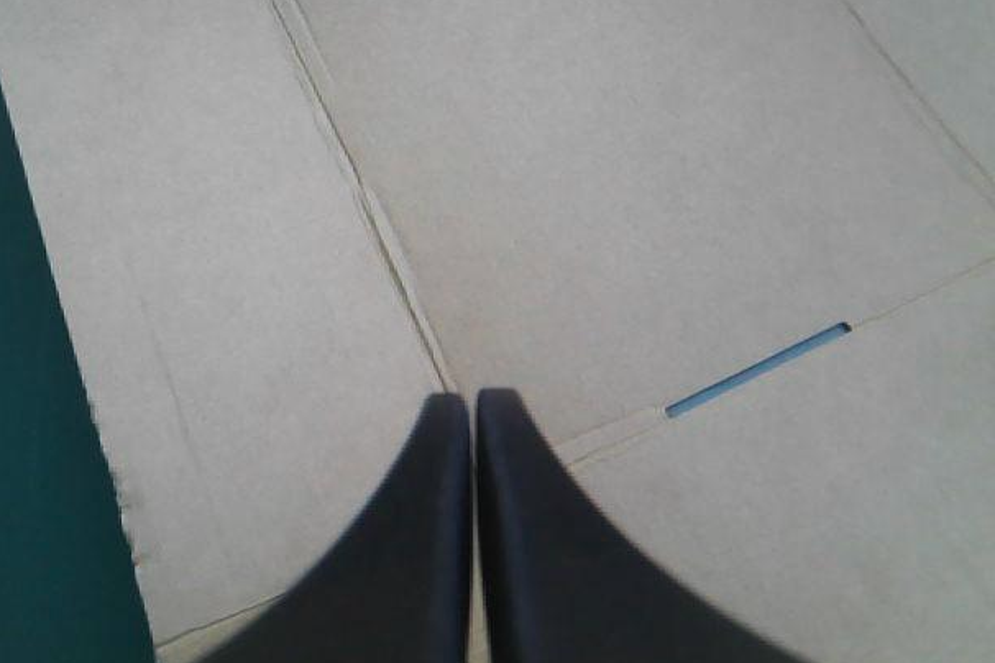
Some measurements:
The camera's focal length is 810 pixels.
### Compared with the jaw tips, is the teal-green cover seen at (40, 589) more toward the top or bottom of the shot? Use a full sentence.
The teal-green cover seen at (40, 589) is nearer the bottom of the shot than the jaw tips.

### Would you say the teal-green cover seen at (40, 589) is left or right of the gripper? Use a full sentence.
Relative to my fingers, the teal-green cover seen at (40, 589) is on my left.

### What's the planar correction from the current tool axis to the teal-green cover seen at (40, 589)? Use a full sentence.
The sideways and vertical offset from the gripper's axis to the teal-green cover seen at (40, 589) is 12.9 centimetres to the left and 11.7 centimetres down.

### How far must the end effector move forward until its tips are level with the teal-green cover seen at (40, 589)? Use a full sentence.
The forward distance from the fingertips along the gripper's pointing direction to the teal-green cover seen at (40, 589) is 9.6 centimetres.

